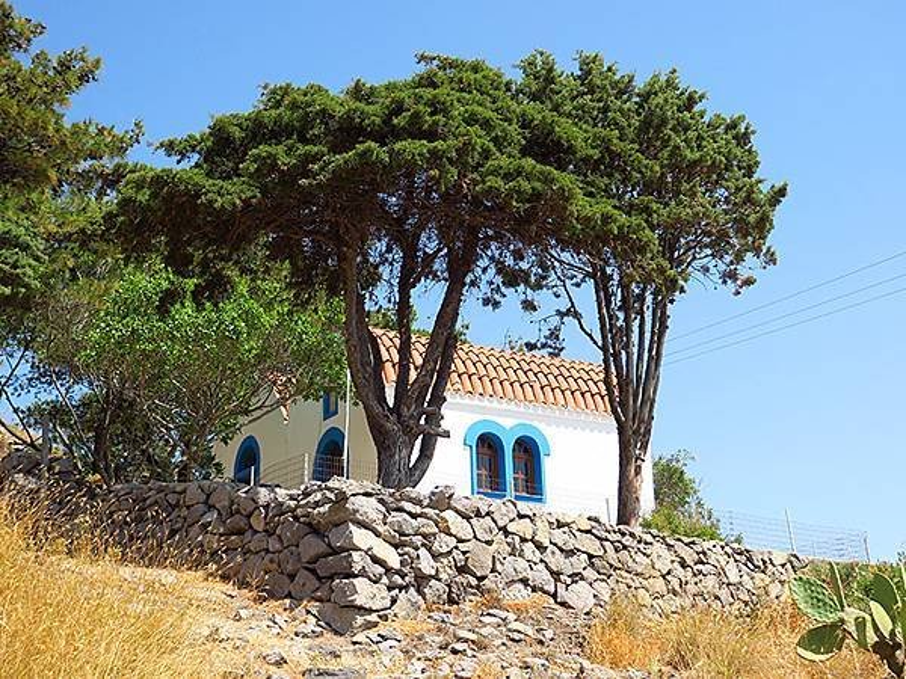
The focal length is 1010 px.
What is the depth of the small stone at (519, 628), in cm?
1114.1
